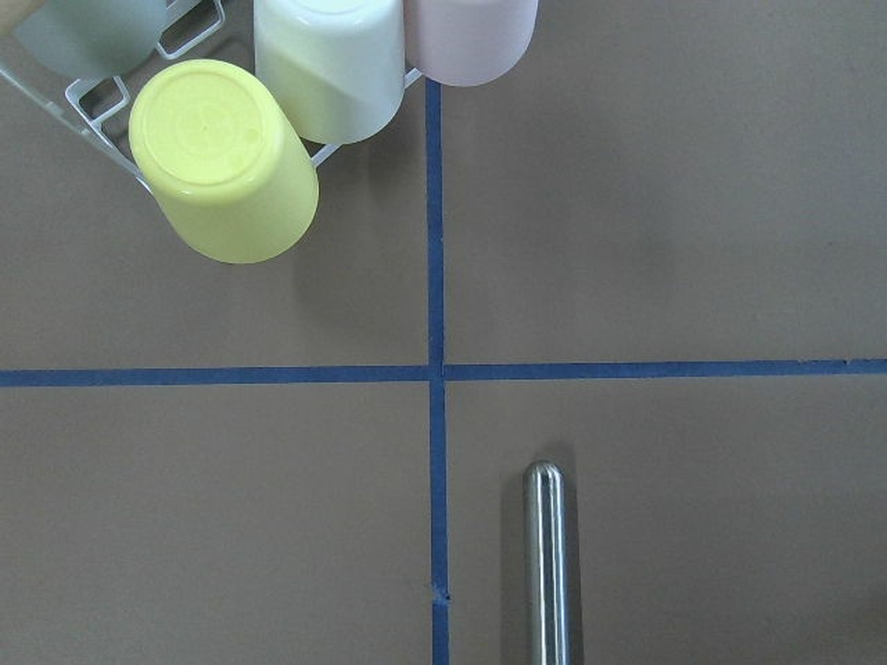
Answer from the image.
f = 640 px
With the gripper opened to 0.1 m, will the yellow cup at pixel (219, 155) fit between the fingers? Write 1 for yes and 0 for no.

1

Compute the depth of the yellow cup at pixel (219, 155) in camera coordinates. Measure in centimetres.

The camera is 24.3 cm from the yellow cup at pixel (219, 155).

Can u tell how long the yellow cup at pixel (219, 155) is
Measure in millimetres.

It comes to about 92 mm.

